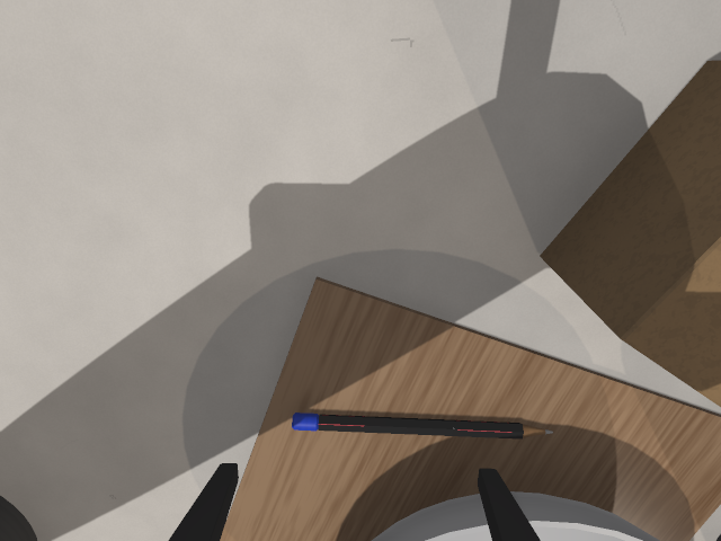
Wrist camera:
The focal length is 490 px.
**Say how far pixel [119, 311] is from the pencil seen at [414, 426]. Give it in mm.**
Close to 141 mm.

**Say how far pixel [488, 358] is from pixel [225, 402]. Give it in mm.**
Close to 124 mm.

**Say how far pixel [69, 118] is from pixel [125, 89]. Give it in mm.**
Close to 25 mm.

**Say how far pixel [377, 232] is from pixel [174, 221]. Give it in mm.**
Close to 83 mm.

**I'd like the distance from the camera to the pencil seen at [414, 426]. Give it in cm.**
About 22.7 cm from the camera.

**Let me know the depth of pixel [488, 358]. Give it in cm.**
It's roughly 22.1 cm from the lens.

